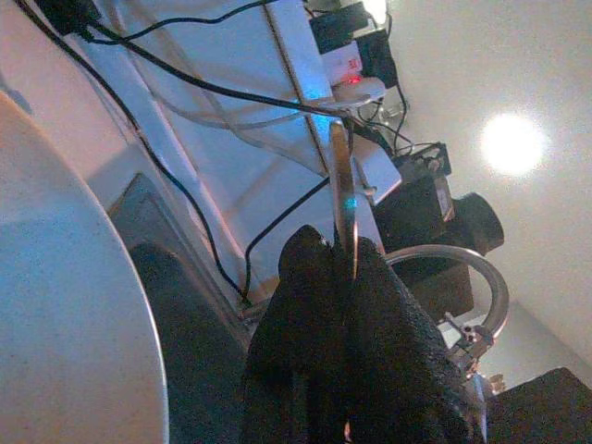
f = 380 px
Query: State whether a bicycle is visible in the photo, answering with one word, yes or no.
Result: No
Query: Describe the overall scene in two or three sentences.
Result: The view is tilted and shows a dark gripper holding a thin, shiny metallic item, with the rounded edge of a large pale object at the left. Black cables run across a bluish-lit wall behind it. A curved metal tube, some dark equipment and a bright round light appear on the right.
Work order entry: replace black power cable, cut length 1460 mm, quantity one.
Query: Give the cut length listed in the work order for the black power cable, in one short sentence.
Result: The listed cut length is 1460 mm.
Query: Order point (128, 420) and point (174, 124) by distance to the camera: which is closest?
Result: point (128, 420)
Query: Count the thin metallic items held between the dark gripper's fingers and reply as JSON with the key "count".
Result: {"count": 1}
Query: Looking at this photo, what's the depth of the point at (342, 199)?
Result: roughly 3.0 inches
